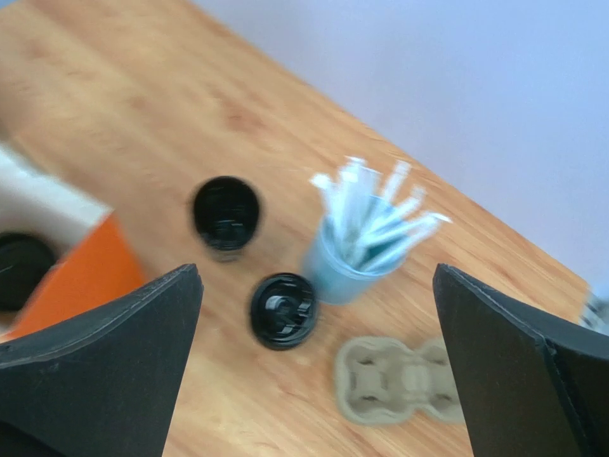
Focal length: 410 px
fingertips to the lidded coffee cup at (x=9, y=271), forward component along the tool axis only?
15.3 centimetres
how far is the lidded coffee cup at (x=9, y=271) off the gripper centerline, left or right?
32.8 centimetres left
